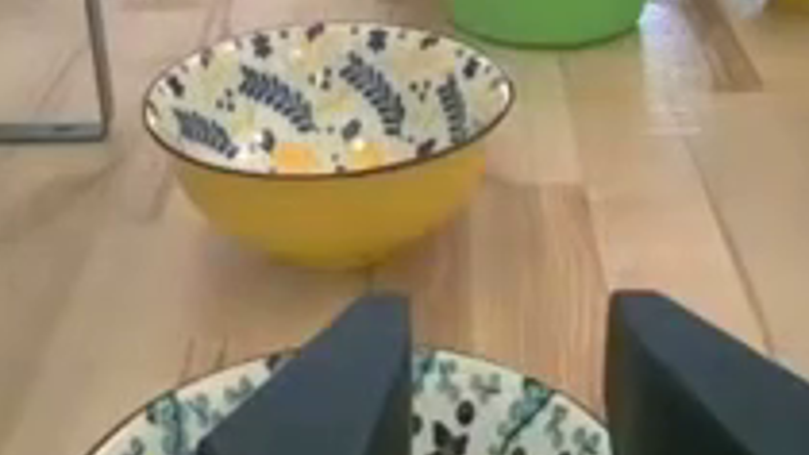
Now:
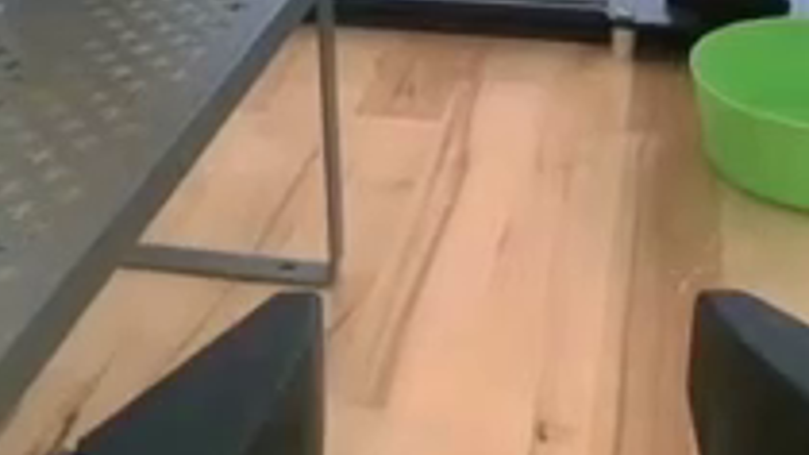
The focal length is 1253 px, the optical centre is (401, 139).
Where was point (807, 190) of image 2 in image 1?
[533, 27]
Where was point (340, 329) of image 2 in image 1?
[117, 169]
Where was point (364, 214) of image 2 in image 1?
[131, 84]
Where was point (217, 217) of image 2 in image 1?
out of view
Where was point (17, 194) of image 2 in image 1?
out of view
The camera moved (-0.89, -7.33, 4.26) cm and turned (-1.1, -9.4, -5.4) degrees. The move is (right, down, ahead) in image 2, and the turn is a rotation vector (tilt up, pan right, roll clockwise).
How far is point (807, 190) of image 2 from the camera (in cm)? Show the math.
Match in image 1: (533, 27)
Lens distortion: small
Corrected for the turn = (533, 27) rotated by (1.1, 9.4, 5.4) degrees = (758, 22)
Parallax in y = 22 - 190 = -168 px
Pixels from centre = 22 - 139 = -117 px
Depth = (focal length · move down - pixels from centre · move ahead) / parallax = (1253 · (-7.33) - (-117) · 4.26) / (-168) = (-9184.49 - (-498.42)) / (-168) = -8686.07 / (-168) = 51.7 cm
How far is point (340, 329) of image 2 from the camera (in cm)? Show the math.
Match in image 1: (117, 169)
Lens distortion: small
Corrected for the turn = (117, 169) rotated by (1.1, 9.4, 5.4) degrees = (327, 128)
Parallax in y = 128 - 329 = -201 px
Pixels from centre = 128 - 139 = -11 px
Depth = (focal length · move down - pixels from centre · move ahead) / parallax = (1253 · (-7.33) - (-11) · 4.26) / (-201) = (-9184.49 - (-46.86)) / (-201) = -9137.63 / (-201) = 45.5 cm
